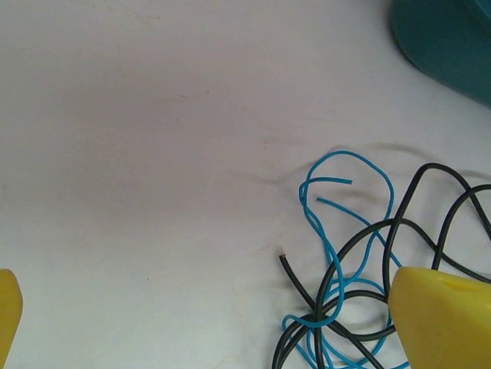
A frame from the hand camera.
Question: How big is the sideways gap from the hand to the teal bin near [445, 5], and which way? No need to be exact. Write numbers in words.
Answer: Right twelve centimetres

Question: The teal bin — depth? No need to be exact. Write numbers in words.
Answer: Eighteen centimetres

Question: Using the camera on my hand, how far up or down is the teal bin from where I point? No need to be exact. Write numbers in words.
Answer: Up six centimetres

